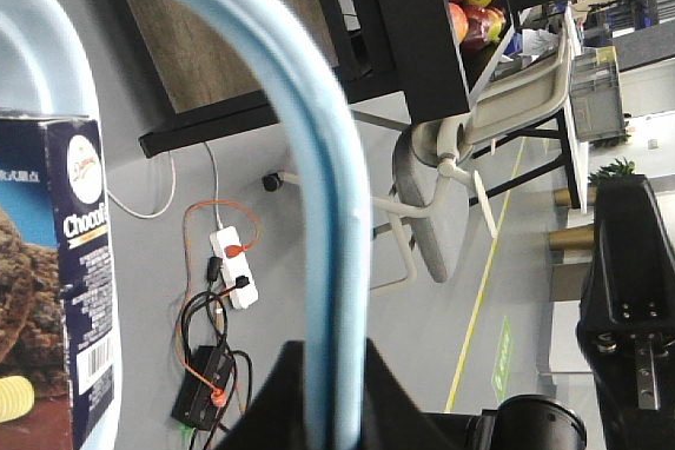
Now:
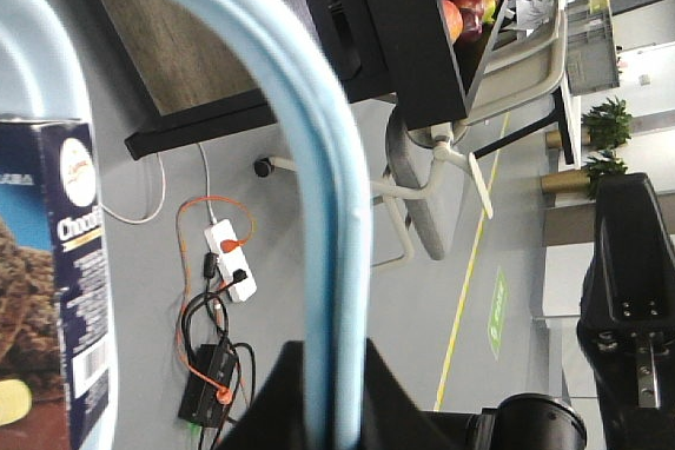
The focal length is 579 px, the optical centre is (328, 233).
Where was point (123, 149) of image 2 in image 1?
[136, 146]
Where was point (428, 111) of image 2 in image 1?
[432, 104]
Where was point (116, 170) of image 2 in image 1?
[127, 165]
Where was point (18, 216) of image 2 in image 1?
moved
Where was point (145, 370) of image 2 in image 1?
[141, 362]
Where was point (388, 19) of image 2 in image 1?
[395, 13]
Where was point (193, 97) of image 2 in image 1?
[208, 95]
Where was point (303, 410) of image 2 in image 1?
on the gripper
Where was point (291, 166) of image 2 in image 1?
[299, 183]
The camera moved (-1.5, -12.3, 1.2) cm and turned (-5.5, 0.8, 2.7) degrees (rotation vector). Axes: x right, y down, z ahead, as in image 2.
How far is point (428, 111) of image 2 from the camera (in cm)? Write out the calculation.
Match in image 1: (432, 104)
Lens distortion: small
Corrected for the turn = (432, 104) rotated by (5.5, -0.8, -2.7) degrees = (419, 40)
Disparity in y = 40 - 111 = -71 px
Pixels from centre = 40 - 233 = -193 px
Depth = (focal length * move down - pixels from centre * move ahead) / disparity = (579 * (-12.3) - (-193) * 1.2) / (-71) = (-7121.7 - (-231.6)) / (-71) = -6890.1 / (-71) = 97.0 cm
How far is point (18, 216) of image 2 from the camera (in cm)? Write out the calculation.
Match in image 1: it moved, so can't triangulate
Depth ~ 19.5 cm
